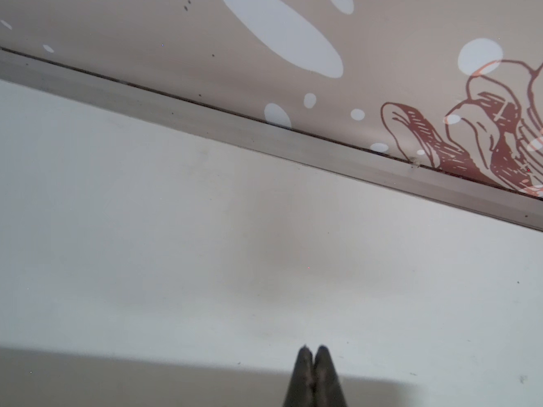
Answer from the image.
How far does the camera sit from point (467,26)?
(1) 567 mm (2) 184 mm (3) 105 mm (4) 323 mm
(3) 105 mm
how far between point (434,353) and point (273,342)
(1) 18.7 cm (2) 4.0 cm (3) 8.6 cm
(3) 8.6 cm
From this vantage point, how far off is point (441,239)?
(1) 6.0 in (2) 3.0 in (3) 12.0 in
(1) 6.0 in
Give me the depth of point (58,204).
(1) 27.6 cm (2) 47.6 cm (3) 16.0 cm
(3) 16.0 cm
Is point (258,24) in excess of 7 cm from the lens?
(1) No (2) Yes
(2) Yes
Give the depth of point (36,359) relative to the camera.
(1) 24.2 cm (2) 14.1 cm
(2) 14.1 cm
